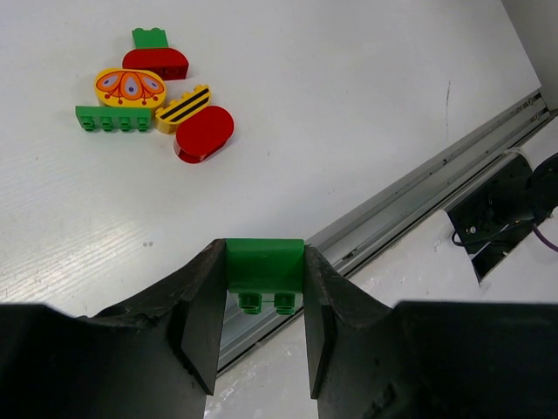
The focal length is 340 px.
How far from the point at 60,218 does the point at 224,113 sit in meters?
0.185

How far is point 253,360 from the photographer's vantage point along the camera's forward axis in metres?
0.354

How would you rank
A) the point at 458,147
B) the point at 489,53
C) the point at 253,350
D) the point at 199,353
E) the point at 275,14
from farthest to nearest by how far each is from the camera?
the point at 489,53 > the point at 458,147 > the point at 275,14 > the point at 253,350 > the point at 199,353

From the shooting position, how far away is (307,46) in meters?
0.436

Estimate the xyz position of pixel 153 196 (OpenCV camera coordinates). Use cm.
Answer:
(-12.6, -1.6, 34.4)

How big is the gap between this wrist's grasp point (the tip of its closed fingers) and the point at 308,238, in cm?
25.5

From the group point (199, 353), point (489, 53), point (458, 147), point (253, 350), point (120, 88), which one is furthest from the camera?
point (489, 53)

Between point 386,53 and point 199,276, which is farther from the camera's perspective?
point 386,53

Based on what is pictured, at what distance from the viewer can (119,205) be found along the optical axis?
332 mm

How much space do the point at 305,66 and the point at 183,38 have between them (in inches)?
5.90

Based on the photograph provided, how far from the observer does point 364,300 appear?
84mm

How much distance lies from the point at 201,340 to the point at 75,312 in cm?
27.3

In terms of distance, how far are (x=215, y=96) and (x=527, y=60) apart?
575 mm

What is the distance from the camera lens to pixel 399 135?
1.551 feet

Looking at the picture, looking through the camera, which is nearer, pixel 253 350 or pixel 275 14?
pixel 253 350

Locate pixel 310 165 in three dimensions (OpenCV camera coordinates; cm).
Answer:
(3.8, -5.7, 41.5)

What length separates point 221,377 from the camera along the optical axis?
341 mm

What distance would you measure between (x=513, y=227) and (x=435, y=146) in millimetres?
168

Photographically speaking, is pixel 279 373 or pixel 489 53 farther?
pixel 489 53

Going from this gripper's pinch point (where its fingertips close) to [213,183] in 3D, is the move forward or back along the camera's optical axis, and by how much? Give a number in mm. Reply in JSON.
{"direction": "forward", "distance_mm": 219}

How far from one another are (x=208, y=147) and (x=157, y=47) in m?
0.110

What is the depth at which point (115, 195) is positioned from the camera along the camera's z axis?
13.04 inches

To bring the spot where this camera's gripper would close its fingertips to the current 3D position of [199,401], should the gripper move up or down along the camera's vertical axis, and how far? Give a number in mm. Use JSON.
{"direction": "down", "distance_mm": 36}

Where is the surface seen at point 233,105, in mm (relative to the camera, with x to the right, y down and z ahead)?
(-52, -122, 388)

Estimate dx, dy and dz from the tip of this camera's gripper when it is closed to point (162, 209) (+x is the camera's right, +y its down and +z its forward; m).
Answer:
(-0.112, -0.019, 0.196)

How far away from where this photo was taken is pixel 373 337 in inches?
1.75

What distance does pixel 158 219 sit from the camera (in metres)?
0.343
